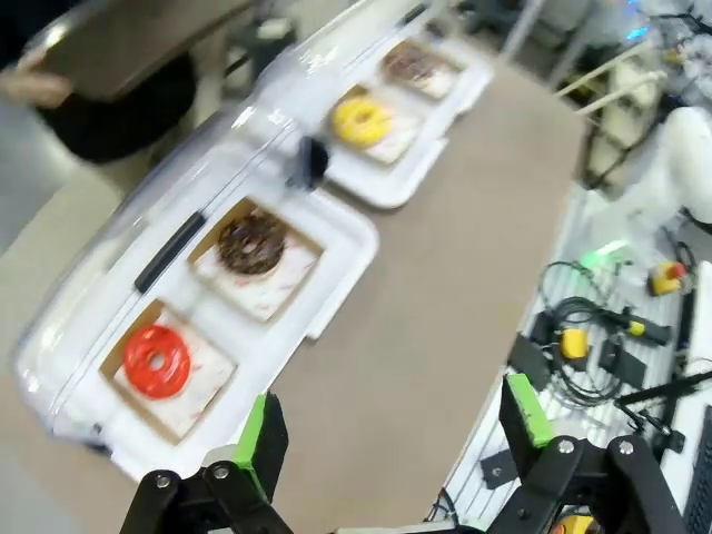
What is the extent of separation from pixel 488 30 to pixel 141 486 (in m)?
2.690

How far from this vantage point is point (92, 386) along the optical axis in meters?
0.420

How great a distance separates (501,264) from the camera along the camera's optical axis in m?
0.613

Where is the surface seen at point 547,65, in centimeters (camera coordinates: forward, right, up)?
(226.4, 130.6, 140.6)

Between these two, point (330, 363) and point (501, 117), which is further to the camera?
point (501, 117)

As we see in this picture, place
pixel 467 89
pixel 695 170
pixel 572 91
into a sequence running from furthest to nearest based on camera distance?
pixel 572 91 → pixel 467 89 → pixel 695 170

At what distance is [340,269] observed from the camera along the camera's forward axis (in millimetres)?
554

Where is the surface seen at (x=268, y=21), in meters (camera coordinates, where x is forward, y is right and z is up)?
(1.476, -0.372, 1.079)

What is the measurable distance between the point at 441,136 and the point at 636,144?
5.042 ft

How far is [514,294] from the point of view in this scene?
59.7cm

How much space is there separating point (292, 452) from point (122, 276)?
0.943ft

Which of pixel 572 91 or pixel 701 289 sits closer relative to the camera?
pixel 701 289

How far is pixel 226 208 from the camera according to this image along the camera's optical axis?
554mm

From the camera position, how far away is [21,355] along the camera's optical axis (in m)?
0.318

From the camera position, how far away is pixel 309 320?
0.520 m

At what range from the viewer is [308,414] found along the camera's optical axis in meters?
0.484

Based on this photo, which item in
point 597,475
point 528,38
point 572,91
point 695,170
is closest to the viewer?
point 597,475

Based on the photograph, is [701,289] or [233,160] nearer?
[233,160]

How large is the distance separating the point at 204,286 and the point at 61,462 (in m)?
0.325

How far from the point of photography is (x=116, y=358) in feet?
1.438

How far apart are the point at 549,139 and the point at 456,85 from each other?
0.739 feet

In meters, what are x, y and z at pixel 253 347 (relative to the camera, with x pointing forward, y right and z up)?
(0.497, -0.130, -0.096)

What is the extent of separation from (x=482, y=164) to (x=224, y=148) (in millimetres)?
462
